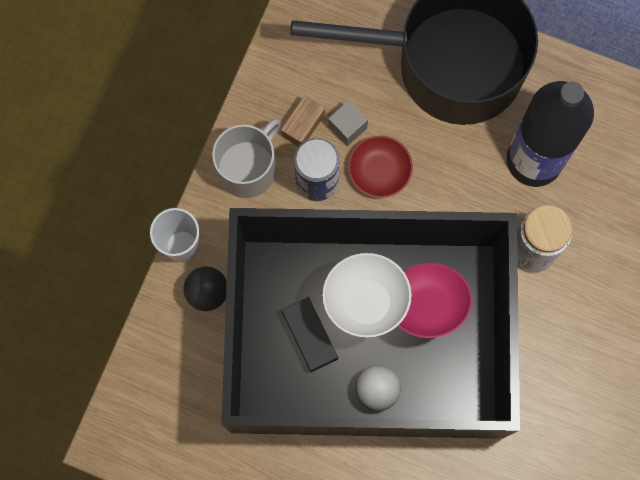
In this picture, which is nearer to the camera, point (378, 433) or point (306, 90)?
point (378, 433)

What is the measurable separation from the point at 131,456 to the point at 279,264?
359 millimetres

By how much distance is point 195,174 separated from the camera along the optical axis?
6.385ft

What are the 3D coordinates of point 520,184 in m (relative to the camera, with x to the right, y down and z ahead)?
(0.308, -0.085, 1.939)

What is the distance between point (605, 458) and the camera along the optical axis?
184.7cm

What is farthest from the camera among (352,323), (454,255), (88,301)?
(88,301)

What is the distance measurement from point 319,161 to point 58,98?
1.311 m

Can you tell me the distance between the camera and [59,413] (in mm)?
2800

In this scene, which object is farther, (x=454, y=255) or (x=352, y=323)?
(x=454, y=255)

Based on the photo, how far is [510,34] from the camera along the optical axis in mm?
1988

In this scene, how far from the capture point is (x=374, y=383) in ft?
5.923

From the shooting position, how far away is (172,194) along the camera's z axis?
290.7 centimetres

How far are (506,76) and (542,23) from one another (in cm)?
29.0

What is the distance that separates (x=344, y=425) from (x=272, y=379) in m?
0.213

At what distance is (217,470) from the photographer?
1848mm

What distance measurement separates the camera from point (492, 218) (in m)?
1.753

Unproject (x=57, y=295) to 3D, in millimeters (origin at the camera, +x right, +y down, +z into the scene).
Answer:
(-594, 126, 2858)
